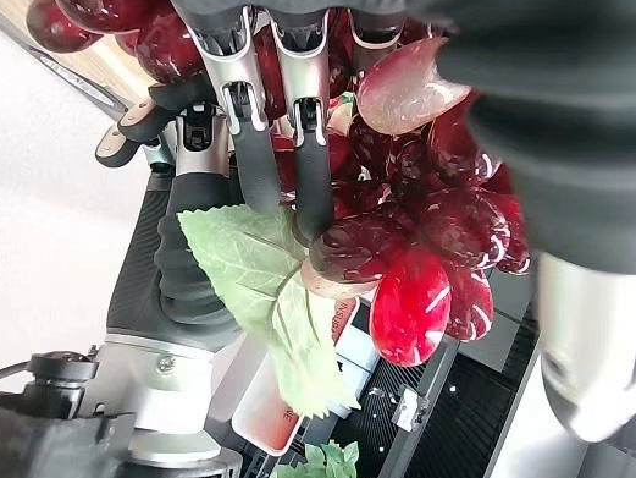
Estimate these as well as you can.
Q1. From where this photo was taken, how far away is the point at [121, 320]?
A1. It's roughly 20.7 centimeters from the lens.

Q2. Tell me how far into the scene the point at [568, 300] sits, measured from the camera.
A2. Its depth is about 7.7 centimeters.

Q3. Tell me the distance between the point at [568, 300] and the point at [618, 243].
A3. Roughly 2.2 centimeters.

Q4. Answer this for the image: the point at [575, 199] closer to the camera than the point at [106, 399]?
A4. Yes

